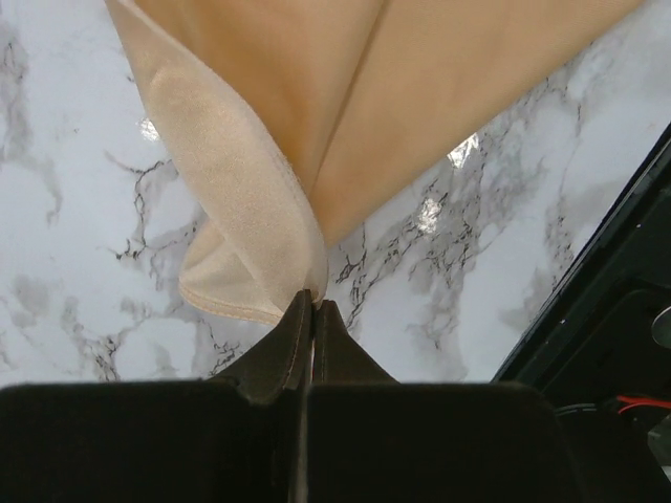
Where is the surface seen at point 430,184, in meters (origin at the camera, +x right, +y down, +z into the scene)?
(0.041, -0.032, 0.183)

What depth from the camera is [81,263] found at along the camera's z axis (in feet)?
0.738

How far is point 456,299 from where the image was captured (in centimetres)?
21.2

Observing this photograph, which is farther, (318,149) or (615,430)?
(615,430)

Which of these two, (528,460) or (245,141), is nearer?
(528,460)

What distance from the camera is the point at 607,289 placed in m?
0.201

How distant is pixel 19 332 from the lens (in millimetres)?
258

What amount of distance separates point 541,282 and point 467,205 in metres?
0.057

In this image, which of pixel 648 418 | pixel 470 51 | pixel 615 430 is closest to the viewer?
pixel 470 51

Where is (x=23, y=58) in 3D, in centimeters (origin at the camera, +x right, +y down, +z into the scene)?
(-13.4, -8.5, 17.4)

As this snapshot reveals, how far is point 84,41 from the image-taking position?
168mm

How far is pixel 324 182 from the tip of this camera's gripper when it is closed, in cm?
6.3

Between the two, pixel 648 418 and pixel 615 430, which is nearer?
pixel 615 430

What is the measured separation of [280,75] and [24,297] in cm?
20.6

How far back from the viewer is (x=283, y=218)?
0.167m

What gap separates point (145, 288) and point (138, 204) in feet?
0.170

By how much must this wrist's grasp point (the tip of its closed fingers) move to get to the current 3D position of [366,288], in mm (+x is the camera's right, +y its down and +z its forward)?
(21, -2, 65)

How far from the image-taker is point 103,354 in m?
0.260

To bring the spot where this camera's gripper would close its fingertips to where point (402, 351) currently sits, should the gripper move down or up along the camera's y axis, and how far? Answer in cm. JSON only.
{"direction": "down", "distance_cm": 3.5}

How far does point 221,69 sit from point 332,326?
0.389 ft

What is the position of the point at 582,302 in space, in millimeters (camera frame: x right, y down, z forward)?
(124, 23, 206)

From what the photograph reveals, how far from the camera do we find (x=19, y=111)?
0.185 m

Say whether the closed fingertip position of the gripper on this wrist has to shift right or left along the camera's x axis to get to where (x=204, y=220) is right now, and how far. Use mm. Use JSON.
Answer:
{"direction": "left", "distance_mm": 60}

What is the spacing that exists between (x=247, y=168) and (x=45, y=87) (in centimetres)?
10.1

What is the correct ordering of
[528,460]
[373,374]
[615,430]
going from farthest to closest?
1. [615,430]
2. [373,374]
3. [528,460]

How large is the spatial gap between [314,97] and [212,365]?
0.568 feet

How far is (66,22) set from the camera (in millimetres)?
165
